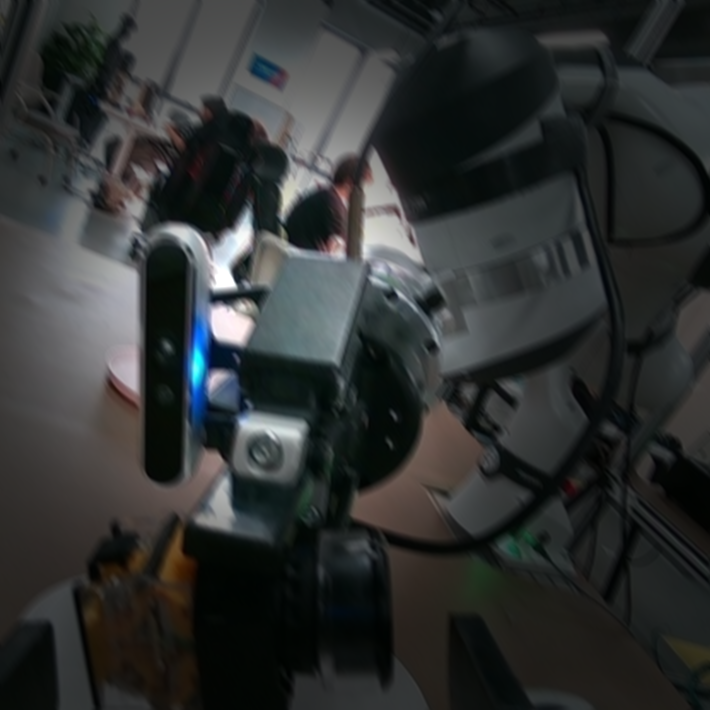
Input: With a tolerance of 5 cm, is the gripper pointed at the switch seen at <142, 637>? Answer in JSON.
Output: {"estimate": true}
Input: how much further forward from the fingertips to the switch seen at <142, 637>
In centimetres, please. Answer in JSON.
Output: {"estimate_cm": 1.0}
